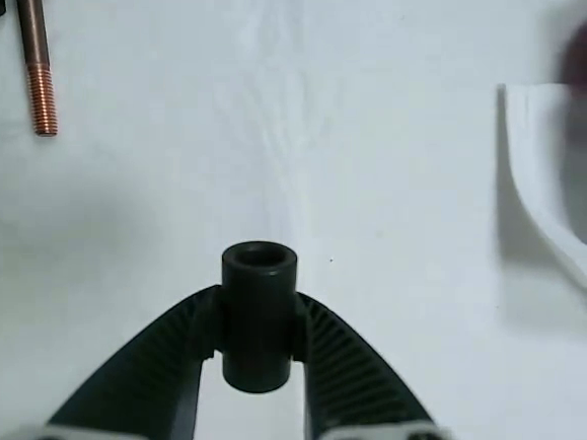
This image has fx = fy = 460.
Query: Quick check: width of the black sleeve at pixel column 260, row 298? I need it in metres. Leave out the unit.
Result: 0.020
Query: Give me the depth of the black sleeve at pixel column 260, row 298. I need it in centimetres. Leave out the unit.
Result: 12.0
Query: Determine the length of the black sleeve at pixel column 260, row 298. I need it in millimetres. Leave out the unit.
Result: 44
